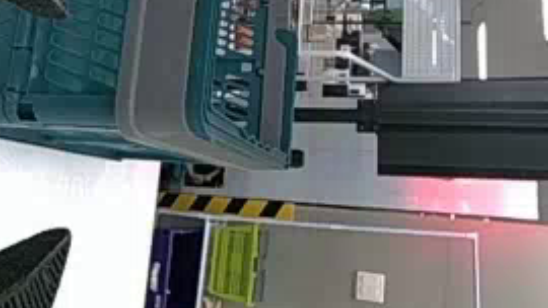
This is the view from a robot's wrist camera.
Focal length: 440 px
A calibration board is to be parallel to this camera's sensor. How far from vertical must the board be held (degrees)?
13 deg
